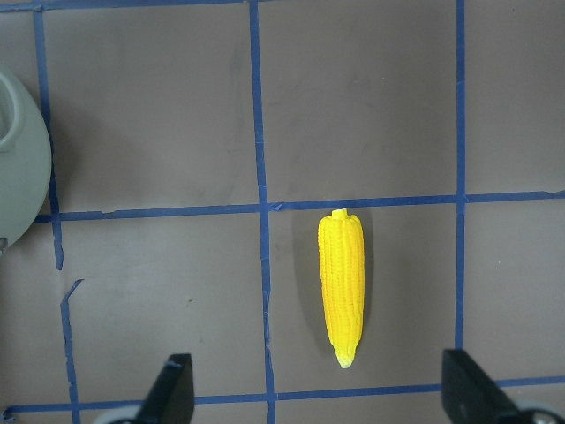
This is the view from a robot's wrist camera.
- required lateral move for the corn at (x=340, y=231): right
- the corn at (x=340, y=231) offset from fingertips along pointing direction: 0.291 meters
